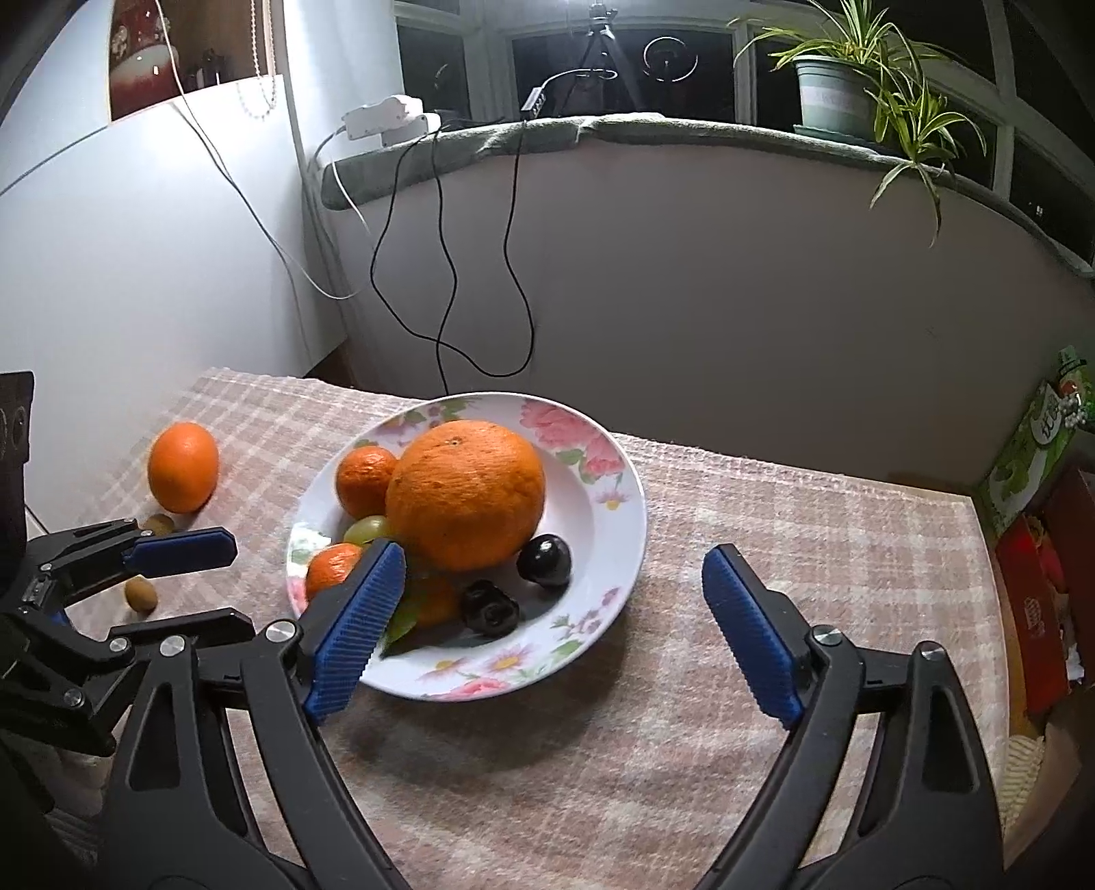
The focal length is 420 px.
Would the orange at (465,492) make it through a 3 centimeters-wide passage?
[a] No [b] Yes
a

How far is the orange at (465,492) from where the picture was taken?
[a] 5.4 centimeters [b] 15.9 centimeters [c] 27.4 centimeters [d] 9.3 centimeters
b

Give the depth of the flowered white plate relative to the camera.
[a] 40.1 centimeters [b] 20.0 centimeters
b

